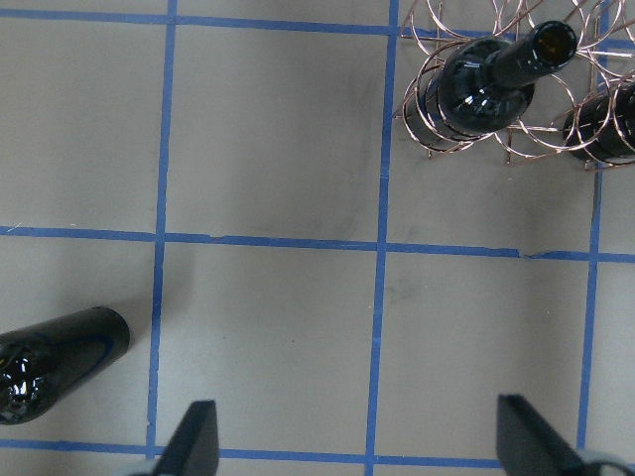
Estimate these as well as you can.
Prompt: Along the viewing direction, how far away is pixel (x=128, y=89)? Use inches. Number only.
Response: 19.8

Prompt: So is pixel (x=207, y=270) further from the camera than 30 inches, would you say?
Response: No

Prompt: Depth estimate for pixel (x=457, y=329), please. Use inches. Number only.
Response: 20.2

